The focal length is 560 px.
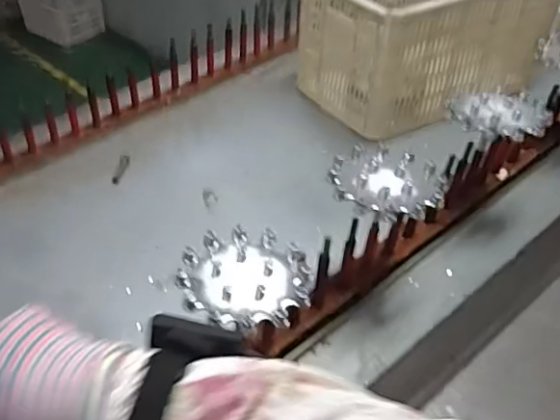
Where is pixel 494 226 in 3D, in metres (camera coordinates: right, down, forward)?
(0.347, 0.032, 0.995)

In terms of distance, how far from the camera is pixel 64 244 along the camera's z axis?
90.6 centimetres

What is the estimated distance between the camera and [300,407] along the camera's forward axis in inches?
12.33

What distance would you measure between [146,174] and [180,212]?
0.412ft

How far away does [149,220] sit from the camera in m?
0.96

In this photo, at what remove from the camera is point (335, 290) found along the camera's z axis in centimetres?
82.6

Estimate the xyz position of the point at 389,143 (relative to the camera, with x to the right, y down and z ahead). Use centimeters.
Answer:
(20.9, -13.0, 117.5)

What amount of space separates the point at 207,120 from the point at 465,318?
2.150ft

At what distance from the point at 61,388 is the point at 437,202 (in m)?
0.54

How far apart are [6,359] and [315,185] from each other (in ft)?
2.51

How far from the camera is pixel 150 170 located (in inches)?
41.82

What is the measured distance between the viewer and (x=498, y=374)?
988 millimetres

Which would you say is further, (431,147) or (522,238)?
(431,147)

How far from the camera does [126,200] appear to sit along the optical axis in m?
1.00

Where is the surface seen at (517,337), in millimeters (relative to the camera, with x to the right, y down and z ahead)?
(440, 248, 1130)

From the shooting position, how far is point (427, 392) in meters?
0.94

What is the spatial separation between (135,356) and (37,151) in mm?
857

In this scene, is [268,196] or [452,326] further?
[268,196]

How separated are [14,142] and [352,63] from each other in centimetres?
67.4

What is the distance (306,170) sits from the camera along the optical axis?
1076 millimetres

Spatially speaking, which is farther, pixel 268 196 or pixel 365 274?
pixel 268 196

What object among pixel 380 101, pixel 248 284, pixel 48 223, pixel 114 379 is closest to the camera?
pixel 114 379

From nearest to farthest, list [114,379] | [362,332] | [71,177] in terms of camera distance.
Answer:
[114,379] → [362,332] → [71,177]
